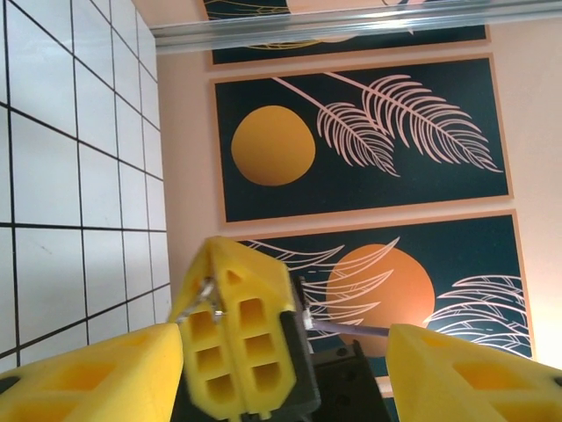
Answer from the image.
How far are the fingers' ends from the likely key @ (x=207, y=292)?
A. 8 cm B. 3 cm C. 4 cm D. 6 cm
C.
